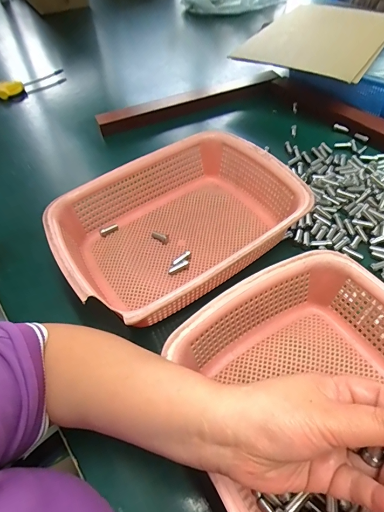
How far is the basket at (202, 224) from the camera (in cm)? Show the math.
Edge pixels: (66, 281), (290, 170)
True size ≈ 33.3 cm
Apparent size = √((290 - 66)² + (281 - 170)²) = 250 px
Focal length ≈ 330 px
Distance from the camera = focal length · true size / apparent size = 330 · 33.3 / 250 = 44.0 cm
